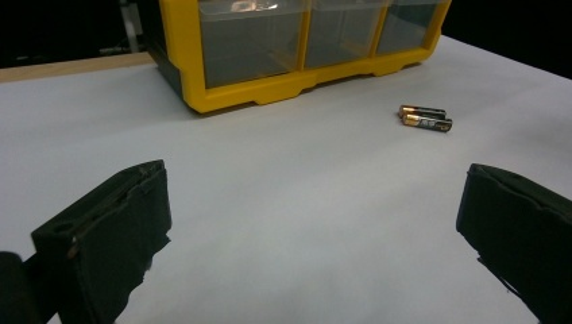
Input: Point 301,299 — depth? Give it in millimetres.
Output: 166mm.
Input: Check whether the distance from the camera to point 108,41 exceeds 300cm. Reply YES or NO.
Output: NO.
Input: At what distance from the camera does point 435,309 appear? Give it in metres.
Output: 0.168m.
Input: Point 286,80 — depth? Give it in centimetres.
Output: 32.7cm.
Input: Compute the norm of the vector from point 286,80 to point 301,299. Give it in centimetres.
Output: 23.4cm.
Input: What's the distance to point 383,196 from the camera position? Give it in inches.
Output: 9.2in.
